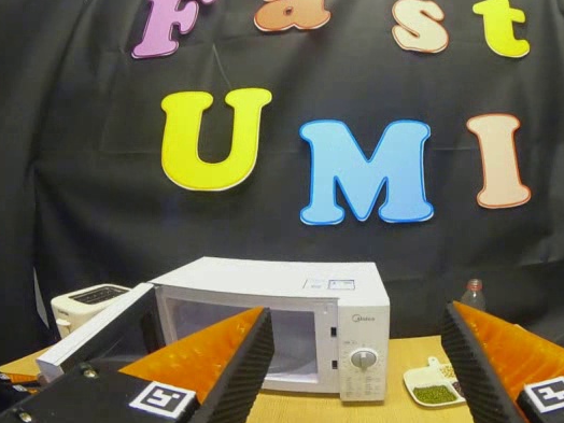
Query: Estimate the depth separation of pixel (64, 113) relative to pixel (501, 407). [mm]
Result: 904 mm.
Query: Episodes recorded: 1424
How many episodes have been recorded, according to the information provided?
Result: A total of 1424 episodes have been recorded.
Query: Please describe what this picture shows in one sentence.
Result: A gripper with orange-lined fingers faces a white appliance with an open door on a wooden surface, in front of a black backdrop decorated with large colourful letters.
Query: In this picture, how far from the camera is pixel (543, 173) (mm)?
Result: 773 mm.
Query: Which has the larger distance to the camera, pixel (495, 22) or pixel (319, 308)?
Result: Pixel (495, 22).
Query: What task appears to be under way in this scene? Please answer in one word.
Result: Heating
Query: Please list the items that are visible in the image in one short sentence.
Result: A microwave, a toaster, a divided dish of small green items, a bottle, colourful letters and two gripper fingers are visible.
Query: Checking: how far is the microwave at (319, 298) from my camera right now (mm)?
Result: 525 mm.
